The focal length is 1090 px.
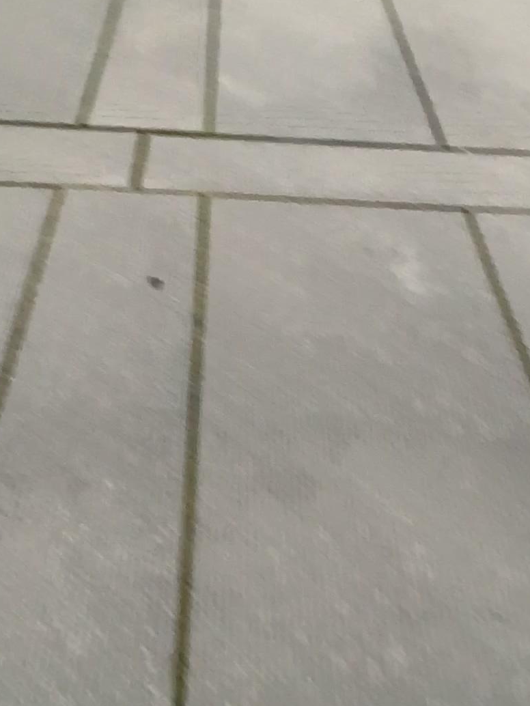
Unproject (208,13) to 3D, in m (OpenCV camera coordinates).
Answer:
(-0.23, -1.39, 4.35)

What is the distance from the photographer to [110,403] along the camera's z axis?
223 cm

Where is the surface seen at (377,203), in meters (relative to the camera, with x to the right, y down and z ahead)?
(0.32, -0.42, 3.04)

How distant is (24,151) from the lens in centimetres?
314

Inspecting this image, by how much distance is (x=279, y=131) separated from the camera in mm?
3404

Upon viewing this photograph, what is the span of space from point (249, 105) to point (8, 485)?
1.92m

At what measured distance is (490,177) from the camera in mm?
3249

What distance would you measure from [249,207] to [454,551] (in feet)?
4.23

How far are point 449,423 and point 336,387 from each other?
25cm

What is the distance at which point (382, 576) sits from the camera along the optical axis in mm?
1909

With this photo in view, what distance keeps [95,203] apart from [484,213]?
1.09m

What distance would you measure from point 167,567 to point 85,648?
211mm

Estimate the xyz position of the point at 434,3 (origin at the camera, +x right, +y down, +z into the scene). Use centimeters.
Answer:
(75, -155, 470)

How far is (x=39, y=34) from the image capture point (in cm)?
399

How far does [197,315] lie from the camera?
2.51 m

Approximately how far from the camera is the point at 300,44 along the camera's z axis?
4.14 metres

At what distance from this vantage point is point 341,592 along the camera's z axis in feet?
6.14
